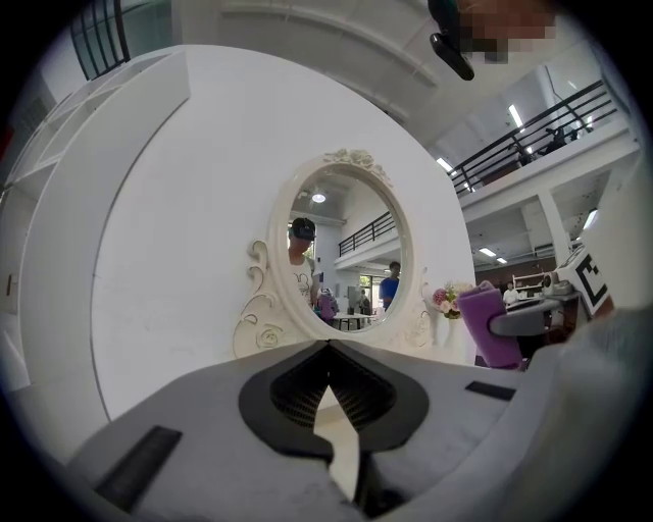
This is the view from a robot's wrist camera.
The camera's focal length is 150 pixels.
Subtracting the depth of the spot at (436, 226) from that of the spot at (423, 163) gives 15.9 cm.
Subtracting the depth of the spot at (370, 211) from that of the spot at (443, 179) gives 38.1 cm.
Subtracting the depth of the spot at (251, 226) from that of the spot at (328, 167) gives 9.1 cm.
A string stretched from the spot at (328, 167) to the spot at (423, 163) would measure 86.3 cm.
The camera's distance to the spot at (418, 236) comes out to 57.8 cm.
Taking depth into account, the spot at (251, 226) and the spot at (418, 236) are 61.7 cm apart.
Taking depth into account, the spot at (370, 211) and the spot at (443, 179) are 95.4 cm apart.
